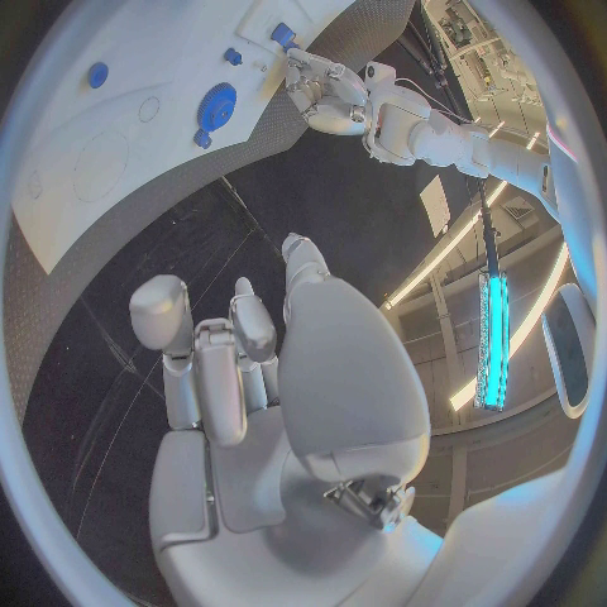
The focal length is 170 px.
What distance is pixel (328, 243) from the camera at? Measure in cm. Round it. Looks like 109 centimeters.
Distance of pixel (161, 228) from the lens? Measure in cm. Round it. 60 centimeters from the camera.
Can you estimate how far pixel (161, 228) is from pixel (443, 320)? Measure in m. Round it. approx 3.16 meters
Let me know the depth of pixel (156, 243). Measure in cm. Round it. 59 centimeters, roughly.
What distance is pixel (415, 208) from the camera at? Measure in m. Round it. 0.95 meters.
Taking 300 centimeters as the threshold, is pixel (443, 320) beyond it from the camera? No.
